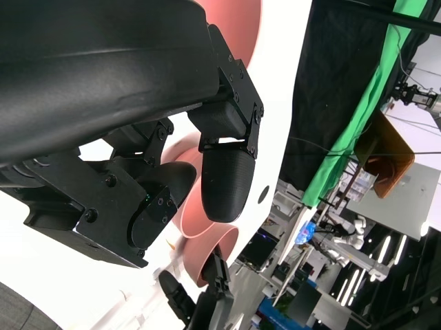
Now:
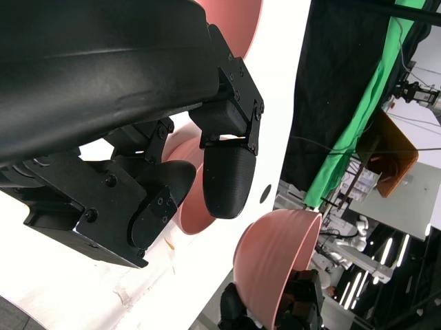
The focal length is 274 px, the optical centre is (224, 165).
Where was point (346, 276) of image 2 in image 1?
[343, 273]
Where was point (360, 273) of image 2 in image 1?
[357, 270]
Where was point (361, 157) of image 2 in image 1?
[359, 158]
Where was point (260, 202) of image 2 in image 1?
[258, 202]
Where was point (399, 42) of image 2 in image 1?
[397, 47]
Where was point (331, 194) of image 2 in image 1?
[329, 194]
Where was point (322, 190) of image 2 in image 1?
[319, 190]
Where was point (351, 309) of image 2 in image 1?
[348, 305]
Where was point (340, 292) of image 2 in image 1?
[337, 289]
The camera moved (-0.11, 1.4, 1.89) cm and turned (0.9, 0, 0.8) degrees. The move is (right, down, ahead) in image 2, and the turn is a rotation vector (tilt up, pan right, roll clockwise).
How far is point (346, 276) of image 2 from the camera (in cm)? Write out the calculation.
Same point in image 1: (343, 273)
Lens distortion: small
Corrected for the turn = (343, 273) rotated by (-0.9, 0, -0.8) degrees = (345, 276)
Shift in x = 345 - 346 = -1 px, too small to triangulate
Estimated depth ≈ 413.7 cm
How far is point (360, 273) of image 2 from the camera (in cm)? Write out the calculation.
Same point in image 1: (357, 270)
Lens distortion: small
Corrected for the turn = (357, 270) rotated by (-0.9, 0, -0.8) degrees = (359, 273)
Shift in x = 359 - 360 = -1 px, too small to triangulate
Estimated depth ≈ 401.7 cm
